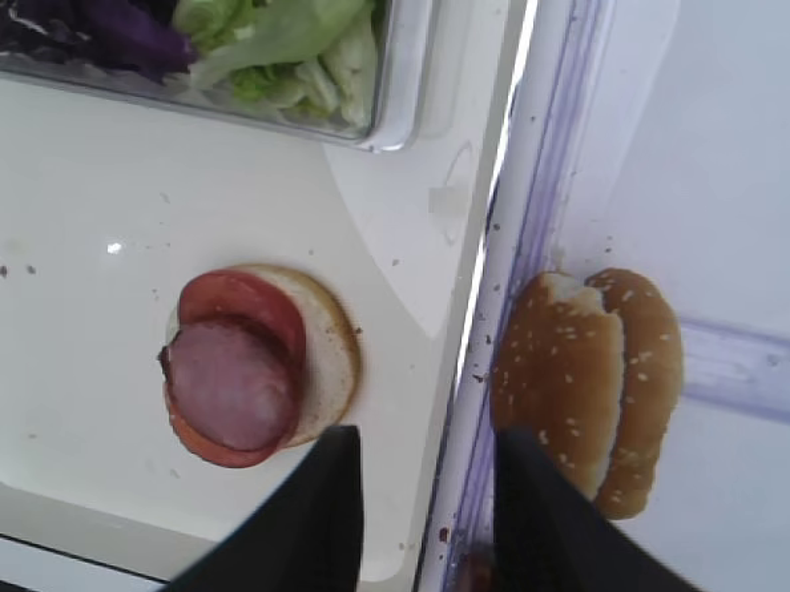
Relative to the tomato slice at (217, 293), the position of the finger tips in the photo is lower.
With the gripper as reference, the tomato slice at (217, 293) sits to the left.
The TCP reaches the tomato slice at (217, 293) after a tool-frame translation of 9 centimetres to the left, 3 centimetres down and 15 centimetres forward.
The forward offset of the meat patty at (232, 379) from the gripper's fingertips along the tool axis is 13 centimetres.
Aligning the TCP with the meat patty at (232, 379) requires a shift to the left.
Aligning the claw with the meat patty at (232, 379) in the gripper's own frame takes 8 centimetres to the left and 6 centimetres down.
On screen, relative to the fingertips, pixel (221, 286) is higher.
